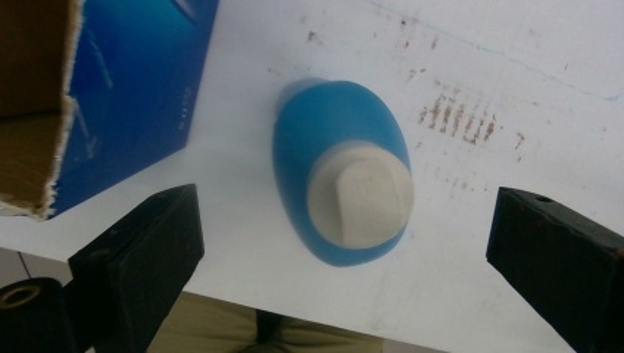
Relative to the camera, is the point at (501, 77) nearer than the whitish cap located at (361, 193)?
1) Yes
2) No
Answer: 2) No
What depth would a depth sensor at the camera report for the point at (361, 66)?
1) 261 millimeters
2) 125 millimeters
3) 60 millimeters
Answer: 1) 261 millimeters
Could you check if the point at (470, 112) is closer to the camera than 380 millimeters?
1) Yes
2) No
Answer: 1) Yes
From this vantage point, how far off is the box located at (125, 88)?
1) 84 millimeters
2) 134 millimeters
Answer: 2) 134 millimeters
